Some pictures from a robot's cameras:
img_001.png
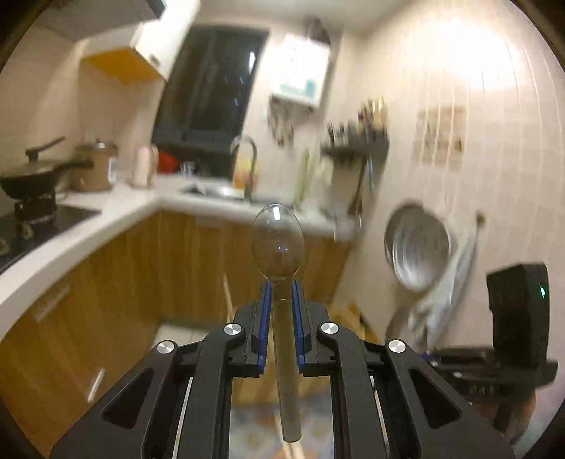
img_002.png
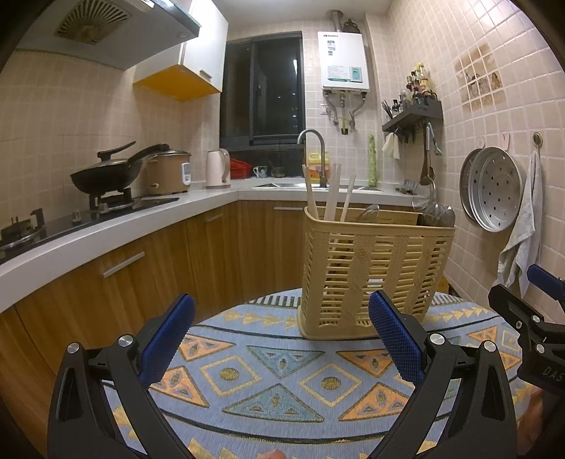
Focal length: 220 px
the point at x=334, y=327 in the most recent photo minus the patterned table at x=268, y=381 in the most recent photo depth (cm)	5.5
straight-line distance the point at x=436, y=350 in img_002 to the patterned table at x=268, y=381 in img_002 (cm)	17.3
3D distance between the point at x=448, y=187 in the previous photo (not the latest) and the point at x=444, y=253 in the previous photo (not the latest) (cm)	22.3
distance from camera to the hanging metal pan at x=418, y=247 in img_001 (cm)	67.6
